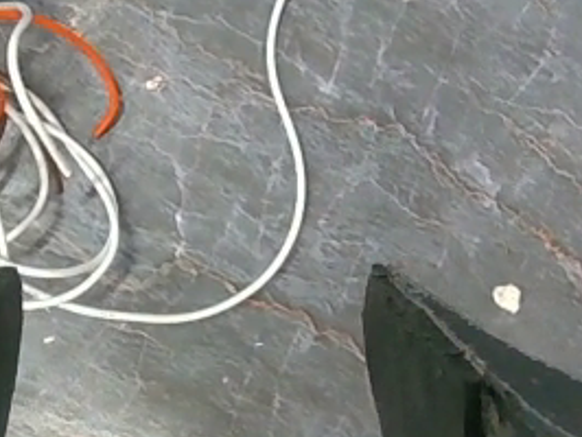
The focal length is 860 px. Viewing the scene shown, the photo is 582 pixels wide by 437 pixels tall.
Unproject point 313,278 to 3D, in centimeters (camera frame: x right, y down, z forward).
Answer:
(0.5, 1.4, 20.6)

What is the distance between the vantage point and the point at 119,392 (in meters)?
0.203

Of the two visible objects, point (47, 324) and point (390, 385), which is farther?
point (47, 324)

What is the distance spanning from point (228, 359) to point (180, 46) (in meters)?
0.075

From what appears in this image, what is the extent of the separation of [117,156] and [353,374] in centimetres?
7.7

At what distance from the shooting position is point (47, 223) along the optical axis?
20.1cm

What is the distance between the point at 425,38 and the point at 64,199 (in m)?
0.094

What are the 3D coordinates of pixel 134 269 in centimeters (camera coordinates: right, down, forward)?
(-3.8, 1.2, 20.3)

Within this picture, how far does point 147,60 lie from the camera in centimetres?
20.1

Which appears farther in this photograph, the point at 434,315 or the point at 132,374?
the point at 132,374

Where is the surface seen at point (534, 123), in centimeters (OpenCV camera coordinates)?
(5.7, -2.3, 20.8)

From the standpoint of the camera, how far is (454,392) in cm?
10.2

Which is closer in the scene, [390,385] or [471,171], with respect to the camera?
[390,385]

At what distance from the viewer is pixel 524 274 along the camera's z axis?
0.685 feet

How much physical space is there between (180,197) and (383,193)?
0.048 meters

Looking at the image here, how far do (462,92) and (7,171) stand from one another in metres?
0.110

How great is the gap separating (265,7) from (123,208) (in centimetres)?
5.9

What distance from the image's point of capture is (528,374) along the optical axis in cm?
10.0

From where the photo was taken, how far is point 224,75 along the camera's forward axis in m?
0.203

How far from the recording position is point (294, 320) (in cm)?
20.6

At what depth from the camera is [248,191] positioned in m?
0.204
